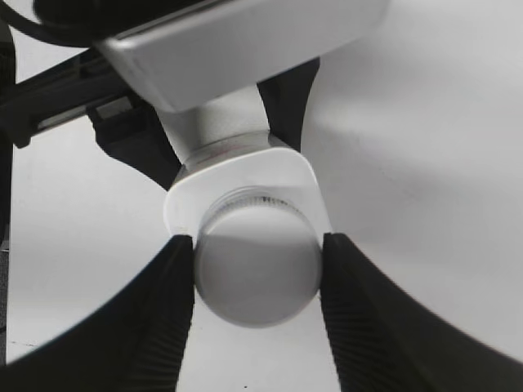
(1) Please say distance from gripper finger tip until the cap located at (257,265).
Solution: 4 mm
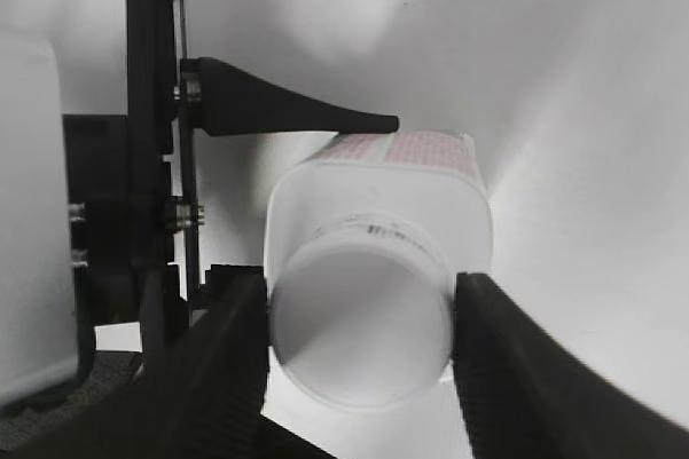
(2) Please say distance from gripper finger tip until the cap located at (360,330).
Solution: 7 mm
